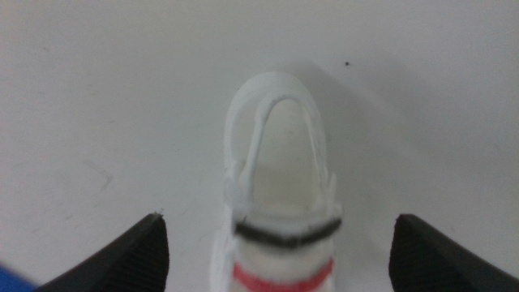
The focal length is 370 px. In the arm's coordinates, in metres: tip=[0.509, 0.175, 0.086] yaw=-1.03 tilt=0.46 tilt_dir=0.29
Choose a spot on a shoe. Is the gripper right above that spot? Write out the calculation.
Shoe: pixel (279, 202)
Spot straight below the gripper: (258, 227)
Offset right in the image ≈ 0.011 m
Offset up in the image ≈ 0.011 m
Image right, in the arm's axes = (cos(yaw), sin(yaw)) = (cos(-1.03), sin(-1.03)) = (0.515, -0.857)
Image up, in the arm's axes = (-sin(yaw), cos(yaw)) = (0.857, 0.515)
Move = offset right × image right + offset up × image up = 0.011 × (0.515, -0.857) + 0.011 × (0.857, 0.515) = (0.015, -0.004) m
Target = tip + move = (0.509, 0.175) + (0.015, -0.004) = (0.524, 0.171) m
Distance to move = √(0.015² + (-0.004)²) = 0.016 m
Lined up (within 0.02 m)? 0.016 < 0.02, so yes
